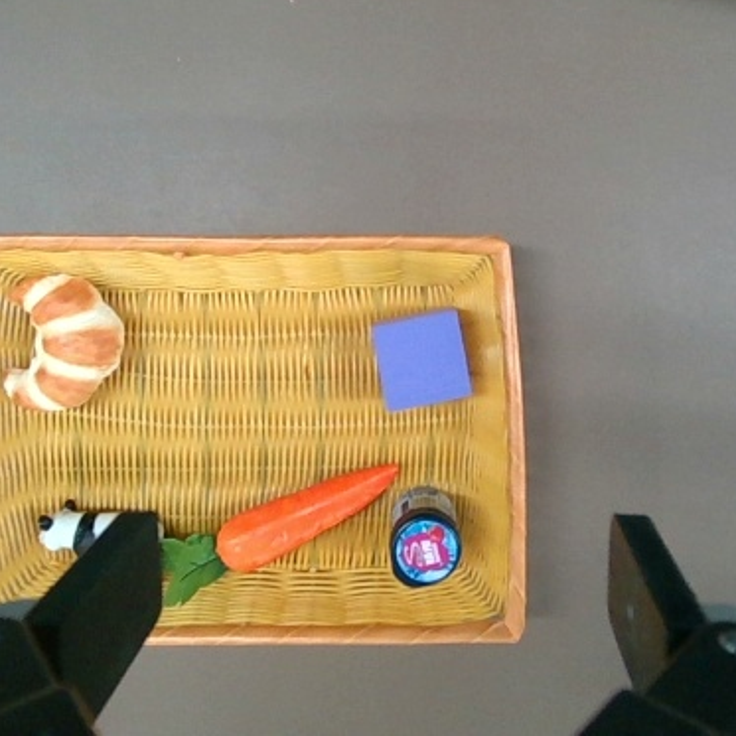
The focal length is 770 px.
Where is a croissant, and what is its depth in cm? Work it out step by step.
Position in the image: (77, 326)
Edges: (60, 409), (70, 277)
Span in the image = √((70 − 60)² + (409 − 277)²) = 132 px
Real span ≈ 9.4 cm
Distance = focal length × real span / span in the image = 770 × 9.4 / 132 = 54.8 cm
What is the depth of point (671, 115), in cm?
60.5
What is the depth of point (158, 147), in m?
0.588
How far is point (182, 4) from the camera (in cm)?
59.1
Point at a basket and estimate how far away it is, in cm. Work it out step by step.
Position in the image: (243, 399)
Edges: (231, 239), (231, 642)
Span in the image = 642 − 239 = 403 px
Real span ≈ 28.0 cm
Distance = focal length × real span / span in the image = 770 × 28.0 / 403 = 53.5 cm
